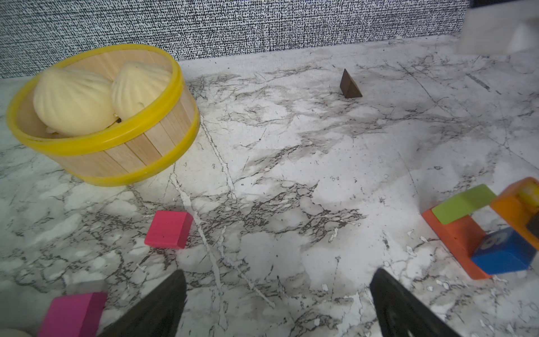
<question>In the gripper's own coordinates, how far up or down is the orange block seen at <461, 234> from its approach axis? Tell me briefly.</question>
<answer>Go 3.1 centimetres down.</answer>
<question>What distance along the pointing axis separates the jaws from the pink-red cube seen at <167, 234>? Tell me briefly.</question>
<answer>About 6.7 centimetres, forward only.</answer>
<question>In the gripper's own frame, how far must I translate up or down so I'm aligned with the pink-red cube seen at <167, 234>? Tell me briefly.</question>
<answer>It's 3.4 centimetres down.</answer>
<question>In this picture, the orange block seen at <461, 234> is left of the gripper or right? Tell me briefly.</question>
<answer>Right.</answer>
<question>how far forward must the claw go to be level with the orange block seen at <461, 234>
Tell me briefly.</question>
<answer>6.1 centimetres.</answer>
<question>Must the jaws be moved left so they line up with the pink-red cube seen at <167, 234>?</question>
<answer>yes</answer>
